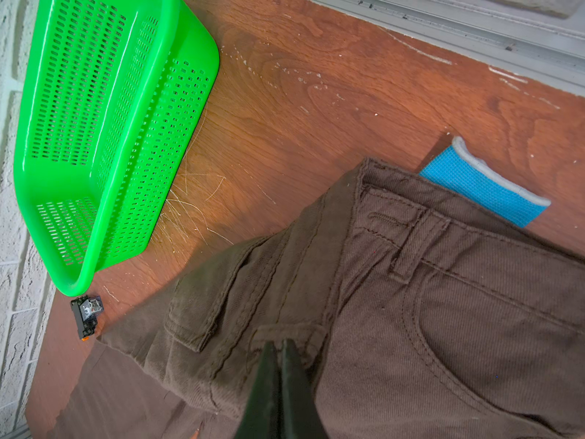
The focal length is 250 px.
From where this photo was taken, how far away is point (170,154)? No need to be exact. It's roughly 11 inches from the lens.
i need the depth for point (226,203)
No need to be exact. It's roughly 12 inches from the lens.
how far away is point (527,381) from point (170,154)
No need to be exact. I'd say 14 inches.
